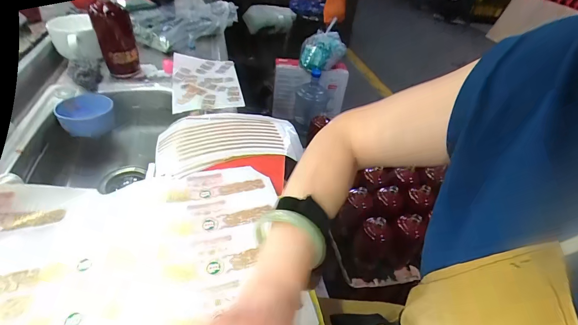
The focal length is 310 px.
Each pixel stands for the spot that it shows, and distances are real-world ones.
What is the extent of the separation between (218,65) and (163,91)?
182 millimetres

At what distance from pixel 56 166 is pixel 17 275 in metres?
0.40

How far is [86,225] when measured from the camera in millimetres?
421

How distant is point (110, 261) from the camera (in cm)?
38.0

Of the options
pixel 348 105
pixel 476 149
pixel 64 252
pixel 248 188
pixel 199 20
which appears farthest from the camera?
pixel 348 105

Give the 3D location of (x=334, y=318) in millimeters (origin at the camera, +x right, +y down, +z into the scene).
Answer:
(62, 209, 410)

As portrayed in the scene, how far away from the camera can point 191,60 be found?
32.52 inches

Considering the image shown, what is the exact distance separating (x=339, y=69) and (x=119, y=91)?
1660mm

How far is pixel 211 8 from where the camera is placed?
3.598 ft

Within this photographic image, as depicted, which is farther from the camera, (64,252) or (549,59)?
(64,252)

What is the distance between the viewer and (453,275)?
0.24 m

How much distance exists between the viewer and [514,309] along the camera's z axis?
0.17 m

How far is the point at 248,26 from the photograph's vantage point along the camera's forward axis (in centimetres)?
235.4

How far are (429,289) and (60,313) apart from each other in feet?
1.25

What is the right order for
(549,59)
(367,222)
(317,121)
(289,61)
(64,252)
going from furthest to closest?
1. (289,61)
2. (317,121)
3. (367,222)
4. (64,252)
5. (549,59)

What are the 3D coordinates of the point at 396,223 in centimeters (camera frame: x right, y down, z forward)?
(29.7, 17.0, 84.4)

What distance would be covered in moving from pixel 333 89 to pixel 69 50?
1524 mm

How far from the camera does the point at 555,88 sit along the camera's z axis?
0.603ft

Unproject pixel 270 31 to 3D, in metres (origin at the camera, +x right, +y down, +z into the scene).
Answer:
(-0.143, -0.984, 2.299)

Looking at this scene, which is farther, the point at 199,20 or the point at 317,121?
the point at 317,121

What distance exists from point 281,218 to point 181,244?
179mm

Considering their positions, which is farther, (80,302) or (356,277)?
(356,277)

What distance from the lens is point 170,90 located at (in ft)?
2.47
